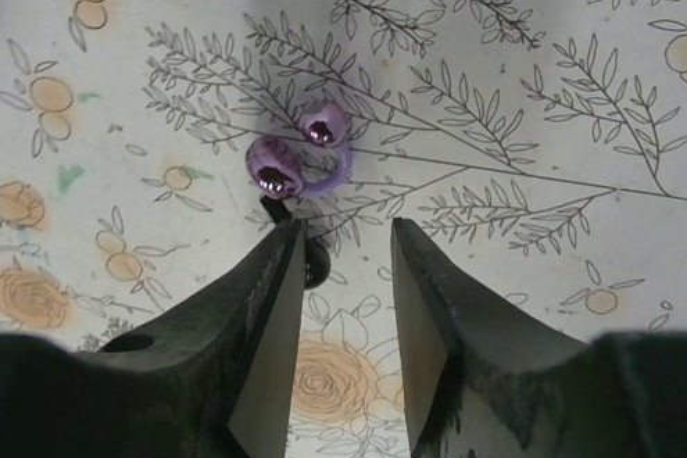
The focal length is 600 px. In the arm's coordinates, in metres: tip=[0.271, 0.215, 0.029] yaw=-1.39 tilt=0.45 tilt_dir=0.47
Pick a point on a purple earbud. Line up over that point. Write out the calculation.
Purple earbud: at (272, 163)
Going straight down, the gripper lands at: (360, 185)
Error right in the image ≈ -0.023 m
Error up in the image ≈ 0.010 m
Image right, in the arm's axes = (cos(yaw), sin(yaw)) = (cos(-1.39), sin(-1.39)) = (0.180, -0.984)
Image up, in the arm's axes = (-sin(yaw), cos(yaw)) = (0.984, 0.180)
Move = error right · image right + error up · image up = -0.023 · (0.180, -0.984) + 0.010 · (0.984, 0.180) = (0.006, 0.024) m
Goal = tip + move = (0.271, 0.215) + (0.006, 0.024) = (0.277, 0.239) m
Distance to move = √(0.006² + 0.024²) = 0.025 m
Lined up already (within 0.02 m)? 0.025 ≥ 0.02, so no
